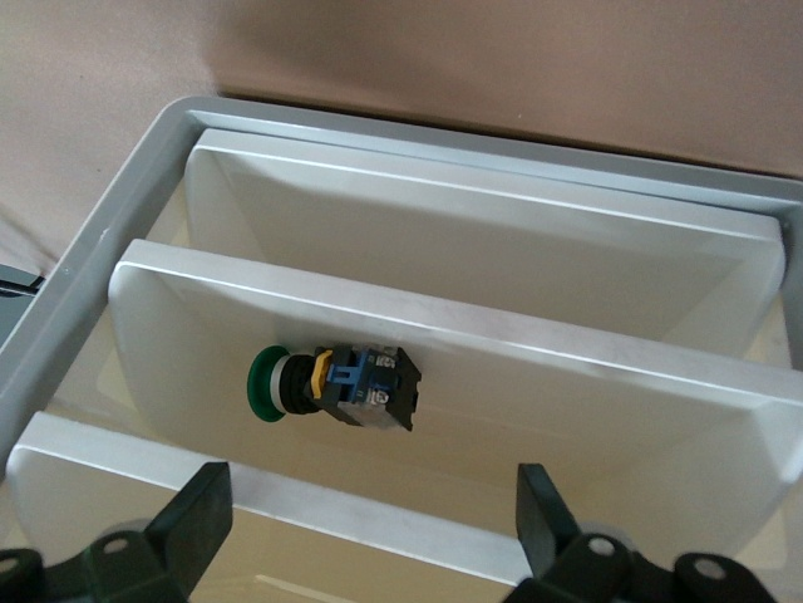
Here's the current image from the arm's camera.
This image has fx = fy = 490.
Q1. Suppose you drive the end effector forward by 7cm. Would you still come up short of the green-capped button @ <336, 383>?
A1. No.

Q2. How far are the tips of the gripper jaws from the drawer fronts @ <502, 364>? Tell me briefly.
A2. Looks like 6.6cm.

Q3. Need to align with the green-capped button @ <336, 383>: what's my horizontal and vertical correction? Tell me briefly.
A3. That's 2.0cm to the left and 2.4cm up.

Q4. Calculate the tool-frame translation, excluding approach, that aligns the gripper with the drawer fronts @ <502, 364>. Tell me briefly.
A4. Go 4.7cm to the right and 3.8cm up.

